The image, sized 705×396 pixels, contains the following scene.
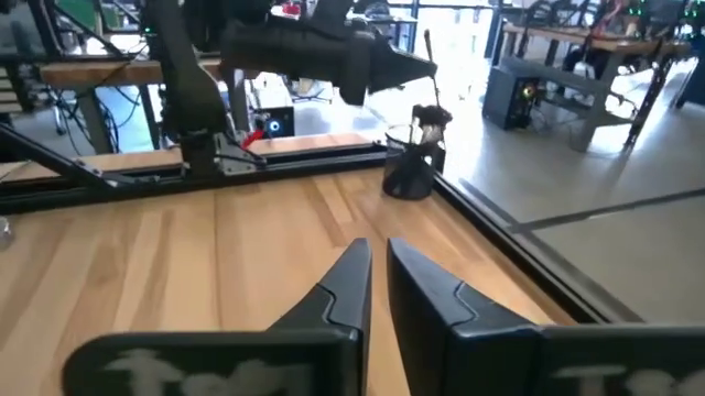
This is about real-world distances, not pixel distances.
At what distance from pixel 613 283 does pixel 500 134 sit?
1.818 m

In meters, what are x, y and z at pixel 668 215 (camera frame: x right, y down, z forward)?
(1.871, 0.120, 2.087)

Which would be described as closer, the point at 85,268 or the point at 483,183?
the point at 85,268

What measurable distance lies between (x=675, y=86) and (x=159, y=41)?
533.9 centimetres

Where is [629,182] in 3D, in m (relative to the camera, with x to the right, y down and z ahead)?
(1.928, -0.088, 2.450)

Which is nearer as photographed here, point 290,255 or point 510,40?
point 290,255

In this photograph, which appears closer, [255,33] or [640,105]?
[255,33]

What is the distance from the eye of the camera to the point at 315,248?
460 millimetres

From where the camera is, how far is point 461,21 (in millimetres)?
4230

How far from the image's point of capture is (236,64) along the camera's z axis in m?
0.332

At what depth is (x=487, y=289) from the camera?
0.406 meters

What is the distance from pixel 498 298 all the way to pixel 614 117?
3245 millimetres

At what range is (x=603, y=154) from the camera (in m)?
2.831

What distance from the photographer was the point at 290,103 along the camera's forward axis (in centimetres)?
242.1

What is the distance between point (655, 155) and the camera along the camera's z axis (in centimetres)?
285.1

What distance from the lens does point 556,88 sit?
324.8 cm

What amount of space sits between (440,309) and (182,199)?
1.833ft

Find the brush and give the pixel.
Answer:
(427, 45)
